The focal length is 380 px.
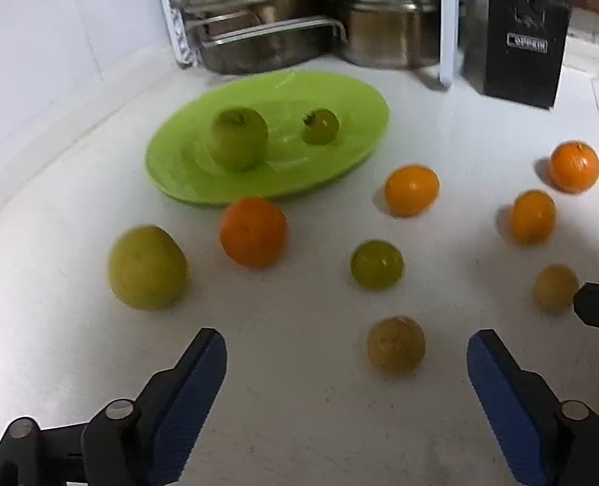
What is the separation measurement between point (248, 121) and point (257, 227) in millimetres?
105

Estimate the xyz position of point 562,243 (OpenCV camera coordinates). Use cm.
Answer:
(17.0, 0.1, 20.6)

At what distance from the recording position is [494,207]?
0.782ft

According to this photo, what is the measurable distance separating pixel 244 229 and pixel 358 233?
7.4 centimetres

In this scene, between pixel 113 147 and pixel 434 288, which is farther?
pixel 113 147

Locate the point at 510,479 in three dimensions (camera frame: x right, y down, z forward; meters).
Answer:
(0.089, 0.107, 0.126)

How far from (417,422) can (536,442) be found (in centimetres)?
10.6

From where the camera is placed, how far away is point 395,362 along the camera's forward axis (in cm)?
16.1

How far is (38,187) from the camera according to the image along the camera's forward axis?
1.209ft

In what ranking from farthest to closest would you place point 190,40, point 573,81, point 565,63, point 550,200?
point 190,40
point 565,63
point 573,81
point 550,200

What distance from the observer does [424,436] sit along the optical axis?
0.150m

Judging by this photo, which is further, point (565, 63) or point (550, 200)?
point (565, 63)

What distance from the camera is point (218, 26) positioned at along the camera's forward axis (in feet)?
1.362

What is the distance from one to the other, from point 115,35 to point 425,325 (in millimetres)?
524

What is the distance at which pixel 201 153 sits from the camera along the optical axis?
0.330m

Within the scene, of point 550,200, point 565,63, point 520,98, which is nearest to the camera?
point 550,200

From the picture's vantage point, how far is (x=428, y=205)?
0.235m

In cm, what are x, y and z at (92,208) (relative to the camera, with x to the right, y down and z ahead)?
(-19.2, -3.0, 31.5)

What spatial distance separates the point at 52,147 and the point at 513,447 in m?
0.520

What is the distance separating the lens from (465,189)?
0.255 metres

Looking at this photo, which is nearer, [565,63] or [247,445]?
[247,445]

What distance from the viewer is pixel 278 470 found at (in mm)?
151

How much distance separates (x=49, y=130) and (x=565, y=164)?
54.1cm
